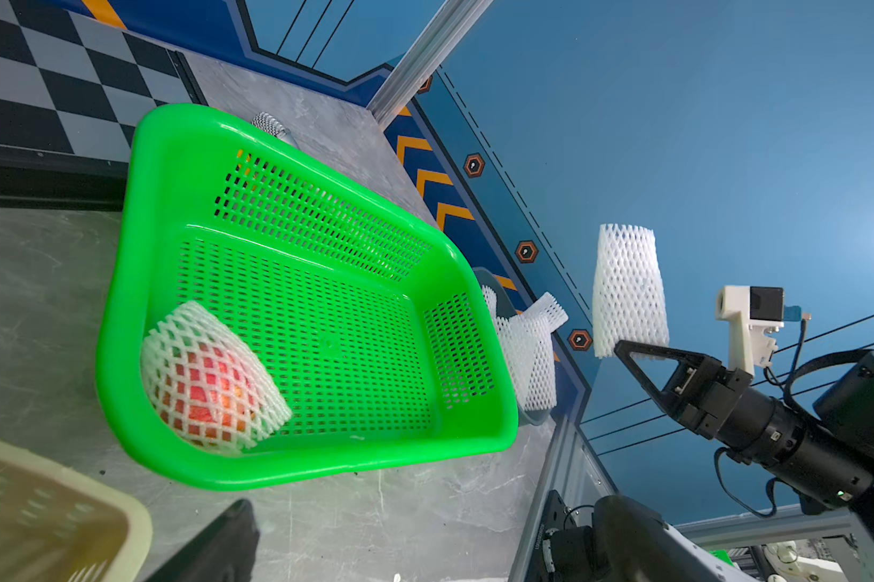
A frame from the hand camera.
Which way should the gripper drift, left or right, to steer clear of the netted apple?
right
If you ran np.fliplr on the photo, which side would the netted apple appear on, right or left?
right
